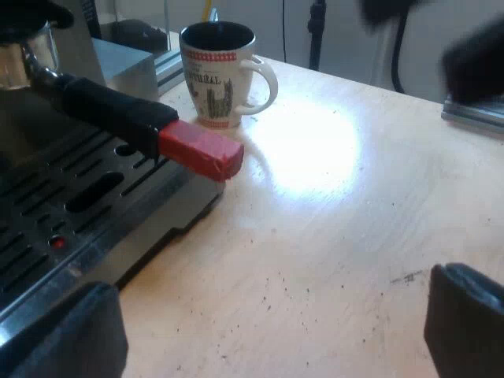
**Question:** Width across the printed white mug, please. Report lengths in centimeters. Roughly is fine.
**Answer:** ~9 cm

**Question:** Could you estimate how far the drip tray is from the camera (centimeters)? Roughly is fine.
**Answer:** ~37 cm

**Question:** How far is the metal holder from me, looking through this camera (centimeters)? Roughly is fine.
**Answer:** ~30 cm

